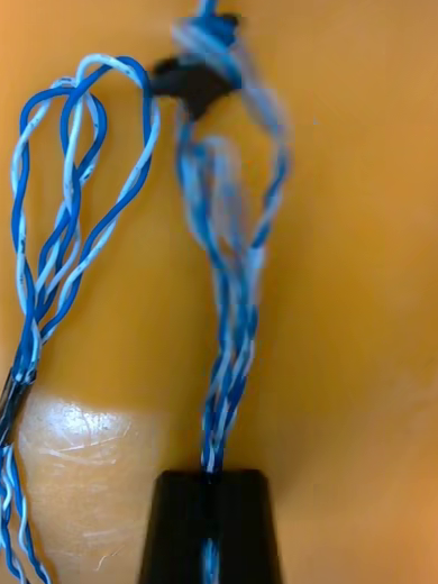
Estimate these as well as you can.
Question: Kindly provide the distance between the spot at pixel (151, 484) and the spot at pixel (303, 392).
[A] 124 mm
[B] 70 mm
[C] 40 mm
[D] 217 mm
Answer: C

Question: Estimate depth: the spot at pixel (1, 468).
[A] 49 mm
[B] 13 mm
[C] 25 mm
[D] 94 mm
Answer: D

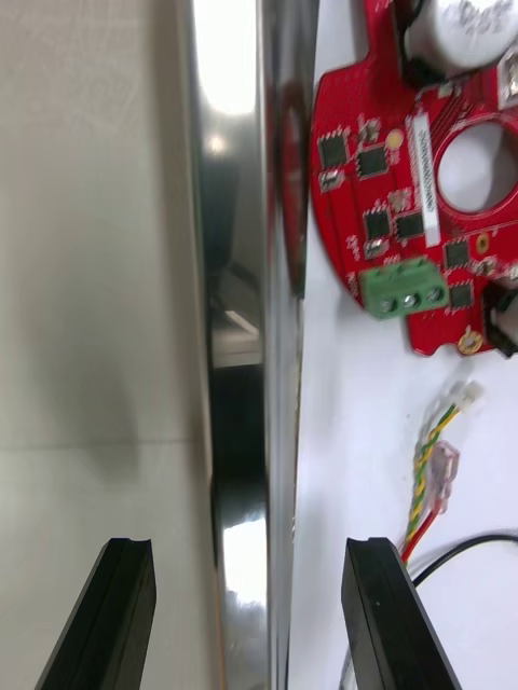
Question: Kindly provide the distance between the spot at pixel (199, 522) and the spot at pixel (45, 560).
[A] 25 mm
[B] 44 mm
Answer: B

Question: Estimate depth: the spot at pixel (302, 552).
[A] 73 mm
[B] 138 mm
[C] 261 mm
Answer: B

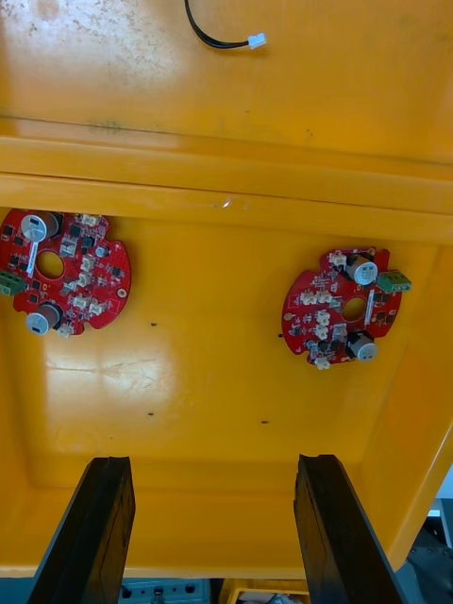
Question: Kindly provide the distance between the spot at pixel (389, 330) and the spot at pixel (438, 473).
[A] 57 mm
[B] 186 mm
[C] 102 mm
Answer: C

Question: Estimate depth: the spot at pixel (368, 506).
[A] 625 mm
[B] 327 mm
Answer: B

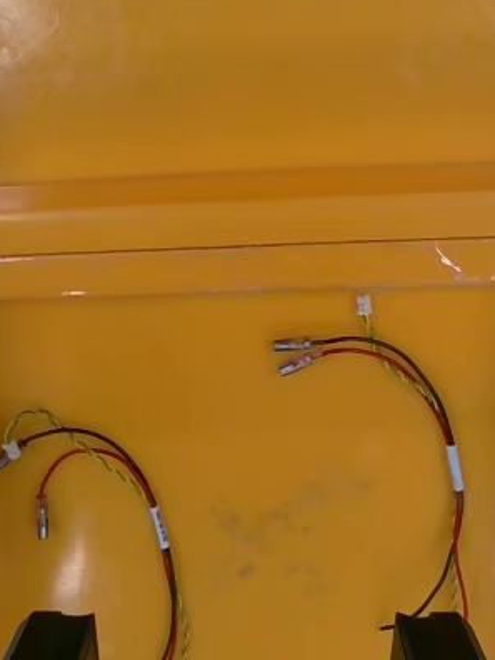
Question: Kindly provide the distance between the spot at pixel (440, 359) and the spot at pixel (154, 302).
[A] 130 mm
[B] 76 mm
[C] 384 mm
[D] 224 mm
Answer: A

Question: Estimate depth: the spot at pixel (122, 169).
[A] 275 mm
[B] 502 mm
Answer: A

